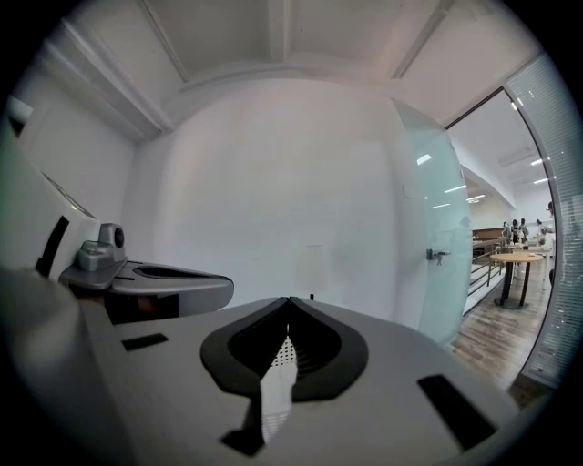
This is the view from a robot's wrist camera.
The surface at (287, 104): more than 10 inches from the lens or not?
Yes

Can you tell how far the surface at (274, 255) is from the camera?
30.1 inches

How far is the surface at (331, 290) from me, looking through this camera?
30.2 inches

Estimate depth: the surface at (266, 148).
31.9 inches

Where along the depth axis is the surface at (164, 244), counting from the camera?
29.8 inches

